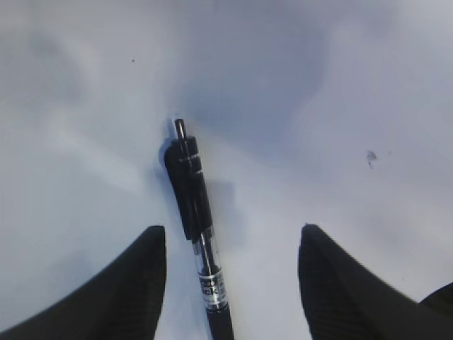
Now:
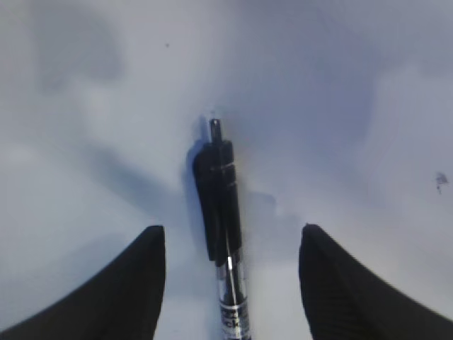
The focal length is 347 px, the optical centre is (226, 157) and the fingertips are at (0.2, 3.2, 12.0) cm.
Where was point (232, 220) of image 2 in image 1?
[201, 202]
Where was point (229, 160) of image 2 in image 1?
[194, 152]
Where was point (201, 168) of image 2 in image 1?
[171, 161]
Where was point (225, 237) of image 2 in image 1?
[196, 218]
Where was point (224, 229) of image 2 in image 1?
[195, 211]
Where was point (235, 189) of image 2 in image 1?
[201, 176]
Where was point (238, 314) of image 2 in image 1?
[215, 283]
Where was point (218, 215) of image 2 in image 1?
[189, 199]
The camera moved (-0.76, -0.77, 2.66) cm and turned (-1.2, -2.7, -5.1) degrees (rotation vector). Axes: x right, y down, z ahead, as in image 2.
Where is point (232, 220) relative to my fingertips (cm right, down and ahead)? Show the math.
Same point in image 1: (201, 202)
Lens distortion: small
Corrected for the turn = (201, 202) rotated by (1.2, 2.7, 5.1) degrees = (214, 193)
Shift in y = 193 − 220 = -27 px
Pixels from centre = 193 − 157 = 36 px
Depth = (focal length × move down − pixels from centre × move ahead) / shift = (347 × (-0.77) − 36 × 2.66) / (-27) = (-267.19 − 95.76) / (-27) = -362.95 / (-27) = 13.4 cm
Right of the camera = (x − centre x) × depth / focal length = (232 − 226) × 13.4 / 347 = 0.2 cm
Down from the camera = (y − centre y) × depth / focal length = (220 − 157) × 13.4 / 347 = 2.4 cm
From the fingertips = (right, down, depth) − fingertips = (0.2, 2.4, 13.4) − (0.2, 3.2, 12.0) = (0.0, -0.8, 1.4) cm
Would closing now pinch that exact spot? no
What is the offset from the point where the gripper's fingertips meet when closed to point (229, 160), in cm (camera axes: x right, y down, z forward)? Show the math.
Same point in image 1: (194, 152)
Lens distortion: small
Corrected for the turn = (194, 152) rotated by (1.2, 2.7, 5.1) degrees = (211, 143)
Shift in x = 211 − 229 = -18 px
Pixels from centre = 211 − 226 = -15 px
Depth = (focal length × move right − pixels from centre × move ahead) / shift = (347 × (-0.76) − (-15) × 2.66) / (-18) = (-263.72 − (-39.9)) / (-18) = -223.82 / (-18) = 12.4 cm
Right of the camera = (x − centre x) × depth / focal length = (229 − 226) × 12.4 / 347 = 0.1 cm
Down from the camera = (y − centre y) × depth / focal length = (160 − 157) × 12.4 / 347 = 0.1 cm
From the fingertips = (right, down, depth) − fingertips = (0.1, 0.1, 12.4) − (0.2, 3.2, 12.0) = (-0.1, -3.1, 0.4) cm
Would closing now pinch that exact spot? no
